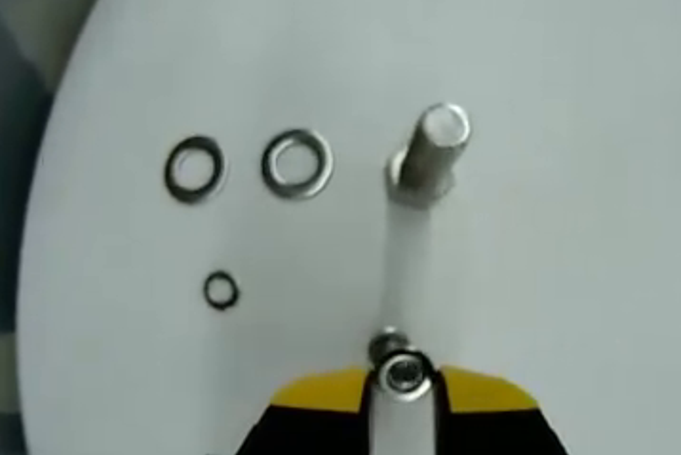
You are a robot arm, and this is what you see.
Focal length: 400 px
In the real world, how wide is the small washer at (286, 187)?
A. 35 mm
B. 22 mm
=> A. 35 mm
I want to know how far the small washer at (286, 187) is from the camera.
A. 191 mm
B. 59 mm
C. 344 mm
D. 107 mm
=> A. 191 mm
